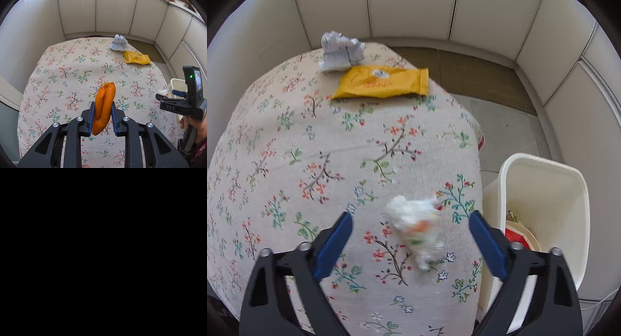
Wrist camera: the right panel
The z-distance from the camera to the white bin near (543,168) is 0.166 metres.
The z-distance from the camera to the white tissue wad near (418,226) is 0.109 metres.
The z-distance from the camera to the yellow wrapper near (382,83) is 0.185 metres.
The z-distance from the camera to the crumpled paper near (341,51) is 0.179 metres.
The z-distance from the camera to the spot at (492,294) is 0.105 metres.
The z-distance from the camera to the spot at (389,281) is 0.115 metres.
